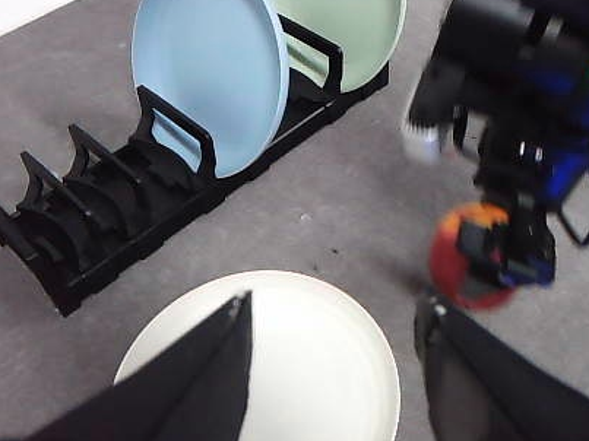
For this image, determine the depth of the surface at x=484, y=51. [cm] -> 34.0 centimetres.
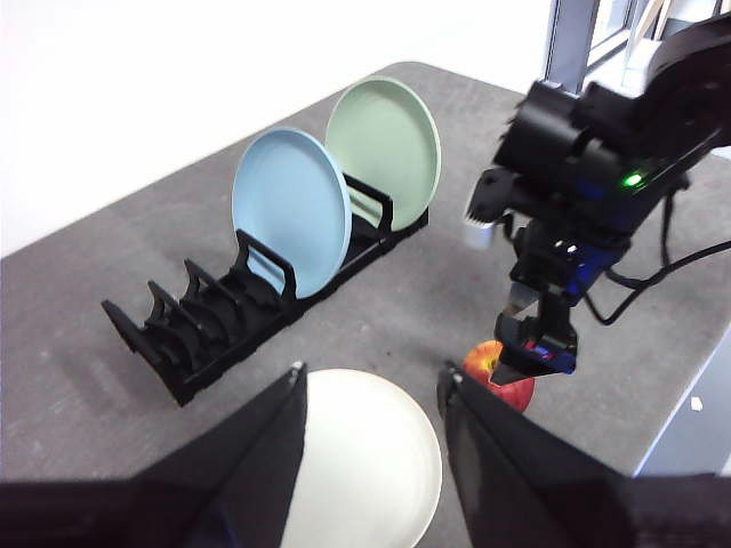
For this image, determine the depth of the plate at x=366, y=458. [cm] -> 49.2 centimetres.
